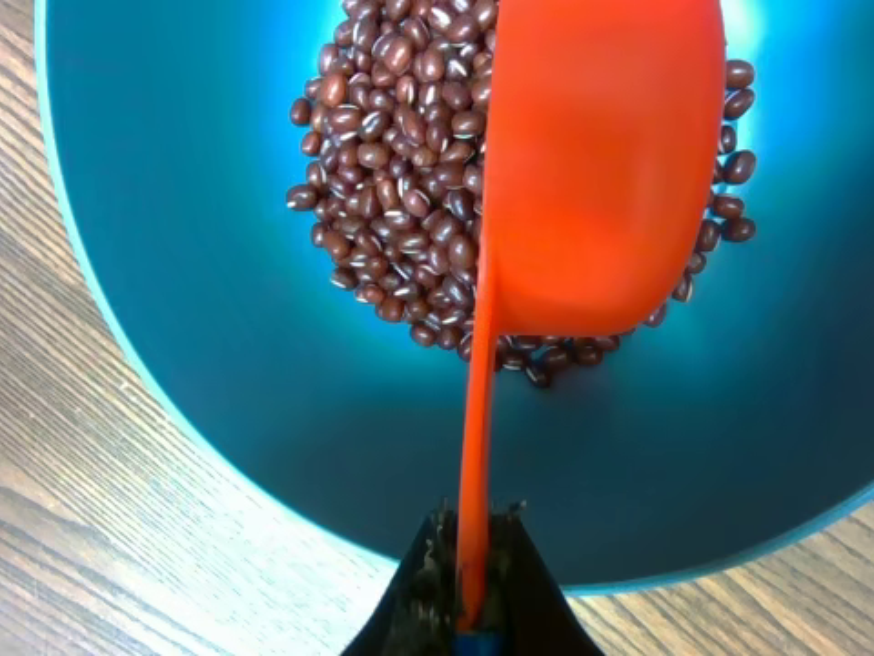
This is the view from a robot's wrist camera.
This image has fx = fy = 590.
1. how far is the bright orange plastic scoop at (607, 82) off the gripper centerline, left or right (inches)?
right 0.7 in
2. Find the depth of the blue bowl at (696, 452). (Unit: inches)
around 4.7 in
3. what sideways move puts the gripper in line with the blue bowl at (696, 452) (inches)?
right 1.7 in
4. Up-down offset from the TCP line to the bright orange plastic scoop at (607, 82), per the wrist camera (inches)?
up 2.7 in
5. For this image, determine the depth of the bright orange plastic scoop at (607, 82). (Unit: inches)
around 3.4 in
